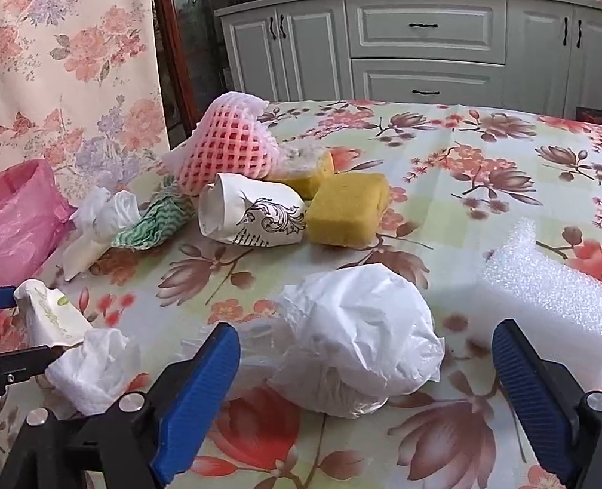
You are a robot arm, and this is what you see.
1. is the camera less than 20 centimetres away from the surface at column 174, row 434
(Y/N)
Y.
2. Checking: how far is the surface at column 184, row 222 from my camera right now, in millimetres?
327 millimetres.
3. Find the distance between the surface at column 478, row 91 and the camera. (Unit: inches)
55.6 inches.
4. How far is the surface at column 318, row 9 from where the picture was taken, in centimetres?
151.8 centimetres.
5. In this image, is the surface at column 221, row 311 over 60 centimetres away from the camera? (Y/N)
N.
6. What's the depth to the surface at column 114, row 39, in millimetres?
628 millimetres.
